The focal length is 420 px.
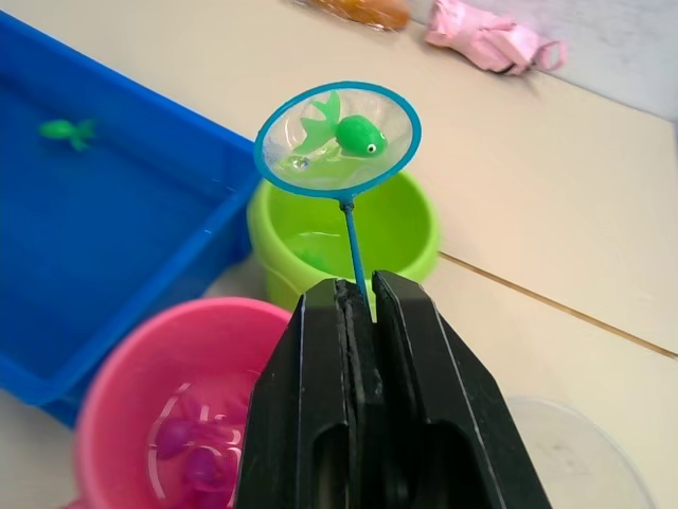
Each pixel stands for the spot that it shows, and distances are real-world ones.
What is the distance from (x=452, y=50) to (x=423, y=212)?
0.409 metres

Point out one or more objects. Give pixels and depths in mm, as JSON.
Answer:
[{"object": "green fish", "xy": [359, 135], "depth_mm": 183}]

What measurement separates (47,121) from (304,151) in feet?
0.852

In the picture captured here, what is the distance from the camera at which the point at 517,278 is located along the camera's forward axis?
34.8 centimetres

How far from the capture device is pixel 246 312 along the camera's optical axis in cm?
18.6

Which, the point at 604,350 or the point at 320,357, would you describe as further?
the point at 604,350

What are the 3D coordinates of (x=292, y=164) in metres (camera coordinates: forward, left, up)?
(0.184, 0.021, 0.038)

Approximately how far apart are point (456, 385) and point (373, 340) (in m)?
0.017

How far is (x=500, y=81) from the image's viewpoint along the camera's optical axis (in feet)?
1.810

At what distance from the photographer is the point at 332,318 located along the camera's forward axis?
69 mm

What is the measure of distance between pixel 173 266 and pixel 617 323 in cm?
34.5

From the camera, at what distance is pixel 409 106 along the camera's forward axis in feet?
0.627

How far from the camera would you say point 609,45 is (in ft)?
1.753

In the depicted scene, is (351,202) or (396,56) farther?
(396,56)

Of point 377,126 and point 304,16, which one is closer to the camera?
point 377,126

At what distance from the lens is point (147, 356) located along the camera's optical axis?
17.6 centimetres

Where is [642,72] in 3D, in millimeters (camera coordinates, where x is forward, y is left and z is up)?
(547, -402, 237)

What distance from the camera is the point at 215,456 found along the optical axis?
195 millimetres
